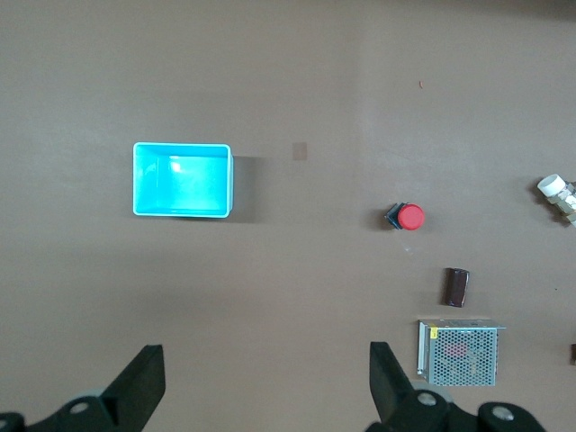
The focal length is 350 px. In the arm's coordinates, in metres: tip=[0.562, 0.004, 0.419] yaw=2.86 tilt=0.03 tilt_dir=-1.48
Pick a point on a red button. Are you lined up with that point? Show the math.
Red button: pixel (410, 216)
Spot straight below the gripper: (288, 241)
Error right in the image ≈ 0.186 m
Error up in the image ≈ 0.043 m
Image right, in the arm's axes = (cos(yaw), sin(yaw)) = (cos(2.86), sin(2.86)) = (-0.961, 0.278)
Image up, in the arm's axes = (-sin(yaw), cos(yaw)) = (-0.278, -0.961)
Move = error right · image right + error up · image up = 0.186 · (-0.961, 0.278) + 0.043 · (-0.278, -0.961) = (-0.191, 0.010) m
New position = tip + move = (0.562, 0.004) + (-0.191, 0.010) = (0.371, 0.014) m
Length of the move = √((-0.191)² + 0.010²) = 0.191 m
Lined up (within 0.02 m)? 0.191 ≥ 0.02, so no
